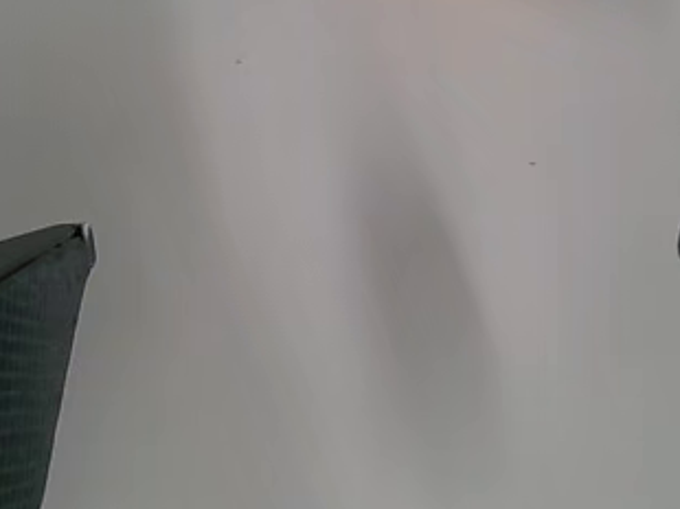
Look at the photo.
what is distance of the spot at (420, 387) to the camera

6 inches

I'd like to know which is nearer the camera: the spot at (330, 426) or the spot at (3, 371).

the spot at (3, 371)

What's the distance from my viewpoint to the spot at (323, 371)?

6 inches

What depth does the camera see the spot at (191, 99) at?

7 inches

how about the spot at (499, 327), is it farther than 8.9 inches from the camera
(yes/no)

no

